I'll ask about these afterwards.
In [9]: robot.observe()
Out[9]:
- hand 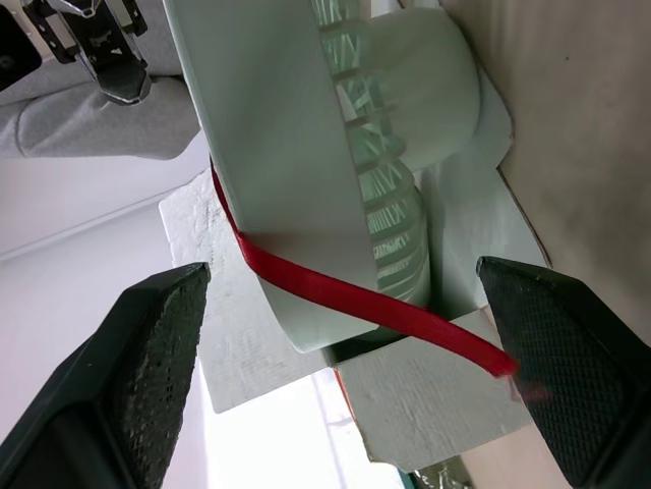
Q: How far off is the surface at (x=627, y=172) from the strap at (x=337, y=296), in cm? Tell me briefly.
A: Just about 6.5 cm.
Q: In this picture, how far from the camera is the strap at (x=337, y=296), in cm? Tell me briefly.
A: It's 9.1 cm away.
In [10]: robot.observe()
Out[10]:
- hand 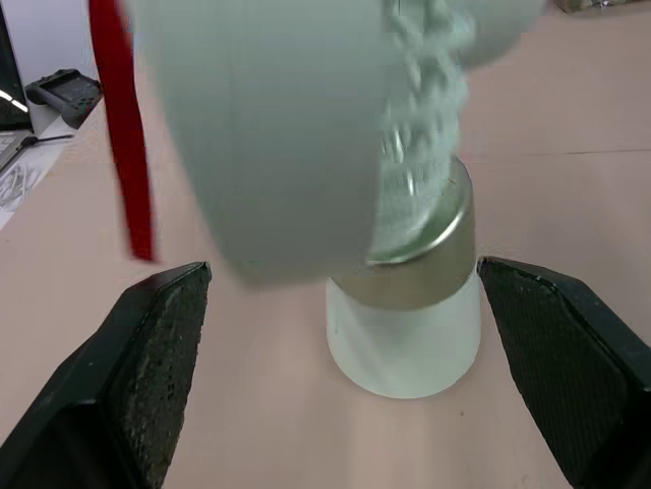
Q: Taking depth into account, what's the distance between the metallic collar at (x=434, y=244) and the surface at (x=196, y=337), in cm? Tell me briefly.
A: Just about 7.6 cm.
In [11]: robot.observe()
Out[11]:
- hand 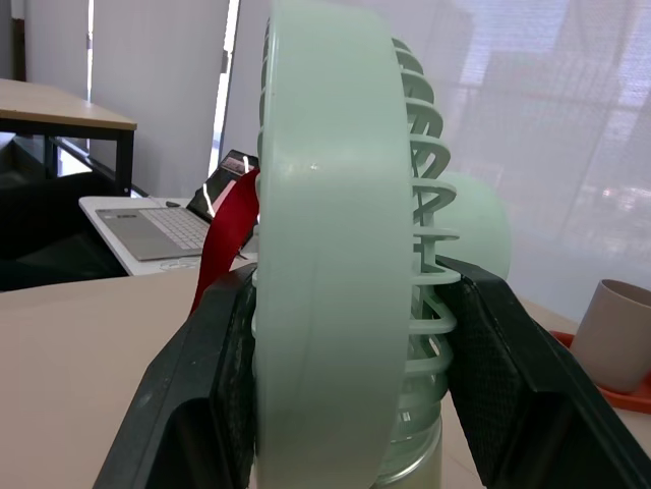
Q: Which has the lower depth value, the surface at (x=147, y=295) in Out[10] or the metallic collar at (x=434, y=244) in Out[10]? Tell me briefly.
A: The surface at (x=147, y=295) in Out[10], I think.
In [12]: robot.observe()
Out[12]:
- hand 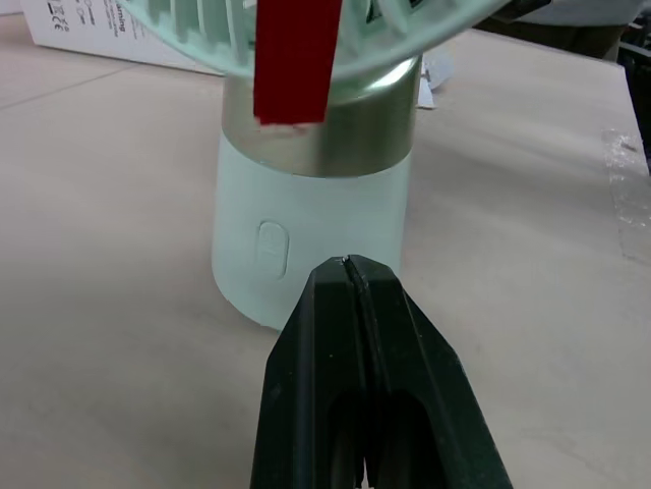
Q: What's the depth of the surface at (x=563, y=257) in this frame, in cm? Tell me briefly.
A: 20.0 cm or so.
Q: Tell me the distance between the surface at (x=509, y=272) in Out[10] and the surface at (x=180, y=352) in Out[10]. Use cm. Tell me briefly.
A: Best guess: 7.2 cm.
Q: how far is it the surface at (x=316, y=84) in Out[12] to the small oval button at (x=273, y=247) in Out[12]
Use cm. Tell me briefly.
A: approx 6.9 cm
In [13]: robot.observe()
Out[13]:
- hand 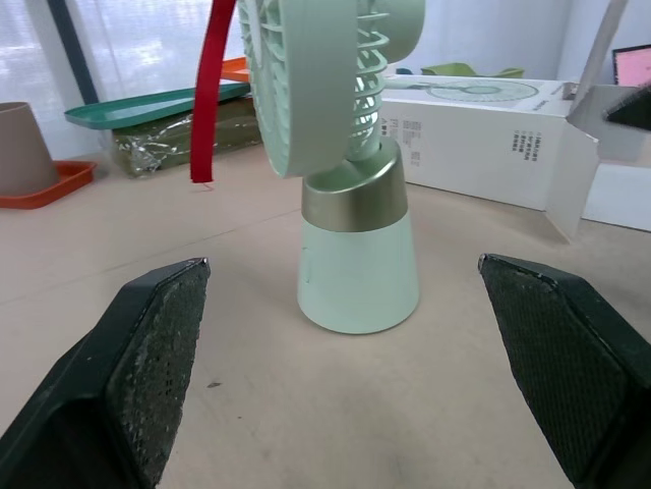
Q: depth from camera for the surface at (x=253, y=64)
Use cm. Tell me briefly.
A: The surface at (x=253, y=64) sits about 16.8 cm away.
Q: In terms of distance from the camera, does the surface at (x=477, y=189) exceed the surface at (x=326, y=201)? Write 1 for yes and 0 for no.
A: 1
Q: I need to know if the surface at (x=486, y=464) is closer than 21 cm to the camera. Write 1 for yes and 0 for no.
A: 1
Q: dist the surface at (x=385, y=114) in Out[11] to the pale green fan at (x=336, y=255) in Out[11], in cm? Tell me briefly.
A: Best guess: 2.8 cm.
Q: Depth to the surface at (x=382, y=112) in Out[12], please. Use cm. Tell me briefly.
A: It's about 10.9 cm away.
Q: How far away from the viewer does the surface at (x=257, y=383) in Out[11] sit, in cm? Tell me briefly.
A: About 6.4 cm.
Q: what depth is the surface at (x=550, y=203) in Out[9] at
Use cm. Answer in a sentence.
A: The camera is 11.1 cm from the surface at (x=550, y=203) in Out[9].
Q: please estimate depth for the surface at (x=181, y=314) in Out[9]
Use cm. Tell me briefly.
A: Roughly 8.1 cm from the viewpoint.
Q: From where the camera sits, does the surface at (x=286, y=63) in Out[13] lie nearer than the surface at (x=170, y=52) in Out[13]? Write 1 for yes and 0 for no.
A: 1
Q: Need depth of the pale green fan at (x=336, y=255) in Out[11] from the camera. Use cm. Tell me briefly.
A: 6.2 cm or so.
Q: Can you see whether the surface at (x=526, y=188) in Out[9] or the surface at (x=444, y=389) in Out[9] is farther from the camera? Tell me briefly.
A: That would be the surface at (x=444, y=389) in Out[9].
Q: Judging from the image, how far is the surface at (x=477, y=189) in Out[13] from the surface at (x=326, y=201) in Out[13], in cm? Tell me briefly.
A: The distance is about 23.0 cm.
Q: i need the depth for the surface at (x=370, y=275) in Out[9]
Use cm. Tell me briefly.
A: Looks like 11.3 cm.
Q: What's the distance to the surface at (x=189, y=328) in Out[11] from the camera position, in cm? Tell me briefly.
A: About 6.6 cm.
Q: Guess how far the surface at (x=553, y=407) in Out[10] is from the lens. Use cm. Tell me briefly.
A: Close to 7.3 cm.
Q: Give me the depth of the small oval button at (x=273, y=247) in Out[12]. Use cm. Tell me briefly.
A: Close to 12.5 cm.
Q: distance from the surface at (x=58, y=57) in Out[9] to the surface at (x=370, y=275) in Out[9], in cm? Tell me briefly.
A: I'd say 24.5 cm.
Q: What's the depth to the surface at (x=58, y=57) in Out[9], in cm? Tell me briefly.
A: Close to 23.7 cm.
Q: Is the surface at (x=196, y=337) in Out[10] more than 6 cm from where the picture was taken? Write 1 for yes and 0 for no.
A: 1
